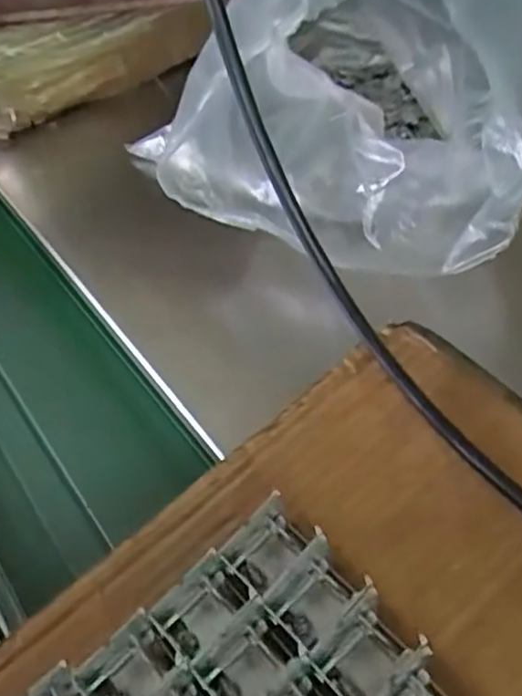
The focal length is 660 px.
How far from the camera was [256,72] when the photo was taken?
391 mm

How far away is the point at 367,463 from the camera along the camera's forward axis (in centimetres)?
26.9

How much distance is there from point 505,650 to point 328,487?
8.3cm

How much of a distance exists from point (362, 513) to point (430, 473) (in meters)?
0.031

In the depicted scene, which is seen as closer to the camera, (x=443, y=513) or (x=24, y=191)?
(x=443, y=513)

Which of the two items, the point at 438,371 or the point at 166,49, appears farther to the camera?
the point at 166,49

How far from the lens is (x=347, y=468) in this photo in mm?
268

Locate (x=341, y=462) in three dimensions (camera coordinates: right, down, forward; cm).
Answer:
(3.3, 4.7, 27.0)

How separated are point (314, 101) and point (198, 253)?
0.287 m

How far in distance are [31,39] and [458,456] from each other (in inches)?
15.02

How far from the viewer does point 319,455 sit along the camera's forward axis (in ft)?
0.894

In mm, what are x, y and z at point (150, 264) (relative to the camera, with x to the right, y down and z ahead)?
(-105, -79, 626)

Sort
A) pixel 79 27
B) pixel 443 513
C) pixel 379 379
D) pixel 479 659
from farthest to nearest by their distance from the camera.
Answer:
1. pixel 79 27
2. pixel 379 379
3. pixel 443 513
4. pixel 479 659

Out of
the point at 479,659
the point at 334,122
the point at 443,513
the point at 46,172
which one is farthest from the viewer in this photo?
the point at 46,172

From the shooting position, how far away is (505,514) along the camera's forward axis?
0.246m

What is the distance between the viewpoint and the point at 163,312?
67.6 cm

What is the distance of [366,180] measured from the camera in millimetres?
335

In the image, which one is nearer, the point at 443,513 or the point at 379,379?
the point at 443,513

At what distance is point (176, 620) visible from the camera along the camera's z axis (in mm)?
225

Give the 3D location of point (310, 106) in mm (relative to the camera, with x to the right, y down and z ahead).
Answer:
(27, -132, 357)

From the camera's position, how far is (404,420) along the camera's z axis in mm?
275

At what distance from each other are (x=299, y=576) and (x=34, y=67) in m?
0.386

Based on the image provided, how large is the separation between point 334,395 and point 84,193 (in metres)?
0.332
